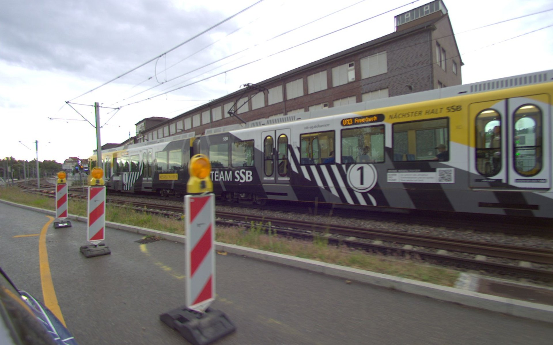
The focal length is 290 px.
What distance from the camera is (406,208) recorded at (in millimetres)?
8421

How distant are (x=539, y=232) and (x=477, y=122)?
286cm

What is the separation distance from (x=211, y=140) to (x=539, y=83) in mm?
11834

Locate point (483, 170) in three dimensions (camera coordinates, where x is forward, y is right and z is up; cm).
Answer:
(719, 530, 4)

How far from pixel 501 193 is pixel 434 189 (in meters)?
1.42

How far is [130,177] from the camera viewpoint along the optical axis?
20.6 meters

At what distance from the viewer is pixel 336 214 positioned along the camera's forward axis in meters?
9.90

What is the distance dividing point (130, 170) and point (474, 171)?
20.4 m

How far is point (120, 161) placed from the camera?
21.9 meters

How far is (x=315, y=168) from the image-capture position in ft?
33.7

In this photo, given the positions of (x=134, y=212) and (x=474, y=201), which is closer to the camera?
(x=474, y=201)

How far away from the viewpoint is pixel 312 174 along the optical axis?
10350mm

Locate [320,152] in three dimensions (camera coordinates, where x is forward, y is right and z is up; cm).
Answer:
(1269, 213, 80)

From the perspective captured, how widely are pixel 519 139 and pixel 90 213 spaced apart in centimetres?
1269

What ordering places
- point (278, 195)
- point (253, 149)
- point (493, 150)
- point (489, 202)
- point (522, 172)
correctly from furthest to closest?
point (253, 149), point (278, 195), point (493, 150), point (489, 202), point (522, 172)

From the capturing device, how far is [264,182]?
11.9 meters

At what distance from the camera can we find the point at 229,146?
16.1 meters

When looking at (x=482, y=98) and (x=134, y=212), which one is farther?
(x=134, y=212)

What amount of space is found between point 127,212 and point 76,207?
3459mm

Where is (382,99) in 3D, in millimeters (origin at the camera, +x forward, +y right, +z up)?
(9004, 3472, 2195)

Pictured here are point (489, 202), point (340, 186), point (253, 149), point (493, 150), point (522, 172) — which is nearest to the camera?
point (522, 172)

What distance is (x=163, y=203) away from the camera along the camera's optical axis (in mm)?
14270

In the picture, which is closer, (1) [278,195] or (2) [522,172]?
(2) [522,172]
